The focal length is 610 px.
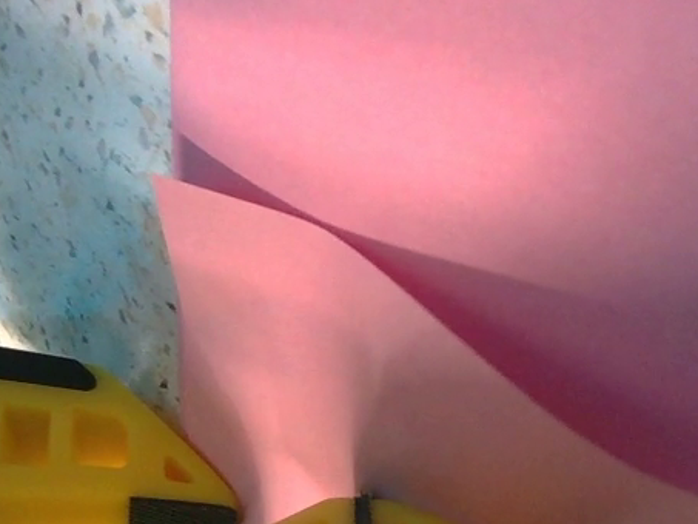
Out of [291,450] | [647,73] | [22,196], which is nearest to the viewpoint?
[647,73]

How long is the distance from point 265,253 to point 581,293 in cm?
4.3

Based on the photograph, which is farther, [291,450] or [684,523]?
[291,450]

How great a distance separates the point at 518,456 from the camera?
71 millimetres

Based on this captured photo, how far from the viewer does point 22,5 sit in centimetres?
10.3

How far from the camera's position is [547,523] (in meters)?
0.07

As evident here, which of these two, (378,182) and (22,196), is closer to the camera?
(378,182)

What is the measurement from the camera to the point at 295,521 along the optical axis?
7.9cm

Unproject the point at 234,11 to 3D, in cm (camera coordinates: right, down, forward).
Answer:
(-1.4, -3.1, 7.6)

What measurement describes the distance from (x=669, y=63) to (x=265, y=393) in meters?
0.07

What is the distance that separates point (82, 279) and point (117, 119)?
0.129ft

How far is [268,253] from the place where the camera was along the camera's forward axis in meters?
0.09

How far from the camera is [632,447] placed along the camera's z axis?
62 millimetres

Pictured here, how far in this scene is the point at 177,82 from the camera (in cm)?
8.6

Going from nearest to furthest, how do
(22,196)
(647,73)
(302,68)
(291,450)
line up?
(647,73) < (302,68) < (291,450) < (22,196)

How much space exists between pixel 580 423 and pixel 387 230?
0.101 ft

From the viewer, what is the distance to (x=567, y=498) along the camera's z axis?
0.07m

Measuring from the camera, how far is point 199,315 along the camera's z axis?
0.10m

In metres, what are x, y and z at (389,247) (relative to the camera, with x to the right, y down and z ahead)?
(0.005, -0.002, 0.073)

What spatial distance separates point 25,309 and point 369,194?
0.354 feet

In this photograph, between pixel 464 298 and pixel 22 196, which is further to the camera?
pixel 22 196

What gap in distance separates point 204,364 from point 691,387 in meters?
0.08

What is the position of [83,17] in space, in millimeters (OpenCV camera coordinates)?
(-40, -37, 94)
